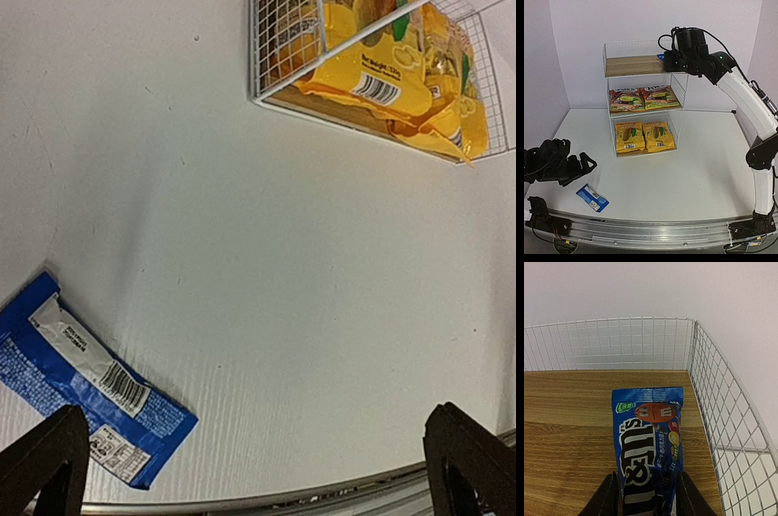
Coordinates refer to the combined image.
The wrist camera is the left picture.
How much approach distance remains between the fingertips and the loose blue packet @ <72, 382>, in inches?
around 2.9 inches

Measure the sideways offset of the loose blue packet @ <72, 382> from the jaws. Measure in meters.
left by 0.102 meters

